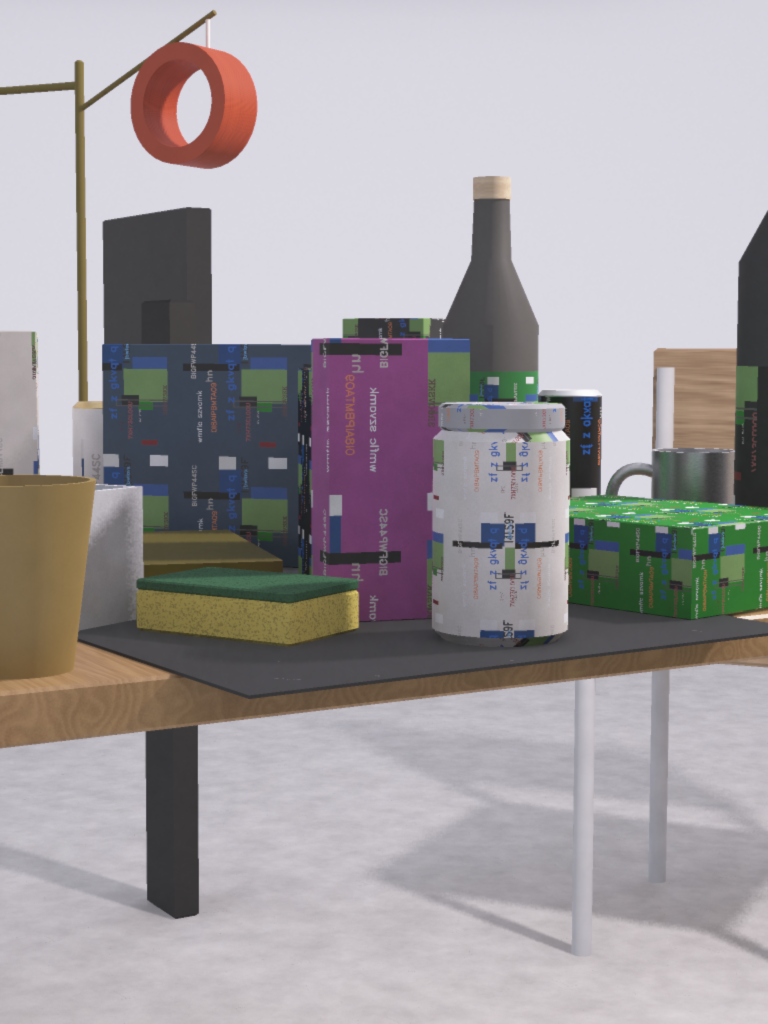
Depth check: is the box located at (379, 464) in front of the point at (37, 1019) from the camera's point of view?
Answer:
Yes.
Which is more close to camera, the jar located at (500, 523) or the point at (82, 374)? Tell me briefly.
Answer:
The jar located at (500, 523).
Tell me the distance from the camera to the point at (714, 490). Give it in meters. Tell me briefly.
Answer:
Maybe 1.37 m.
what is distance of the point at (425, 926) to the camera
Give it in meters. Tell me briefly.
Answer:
2.60 m or so.
